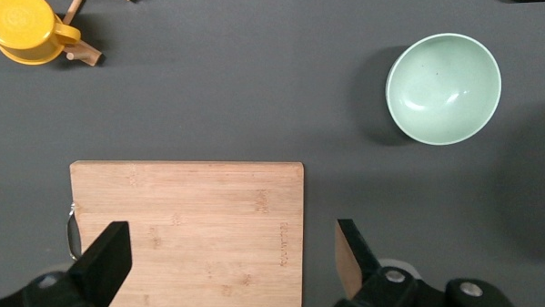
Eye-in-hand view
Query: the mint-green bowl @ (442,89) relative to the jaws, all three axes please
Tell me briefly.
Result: Roughly 25.4 cm right, 6.2 cm up and 30.3 cm forward.
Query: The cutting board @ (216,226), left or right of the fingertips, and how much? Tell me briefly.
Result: That's 4.8 cm left.
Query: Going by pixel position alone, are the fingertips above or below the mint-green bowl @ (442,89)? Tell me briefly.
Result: In the picture, the fingertips are below the mint-green bowl @ (442,89).
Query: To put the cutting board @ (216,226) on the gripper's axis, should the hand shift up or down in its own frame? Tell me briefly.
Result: Shift down.
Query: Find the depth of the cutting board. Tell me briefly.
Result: Roughly 50.2 cm.
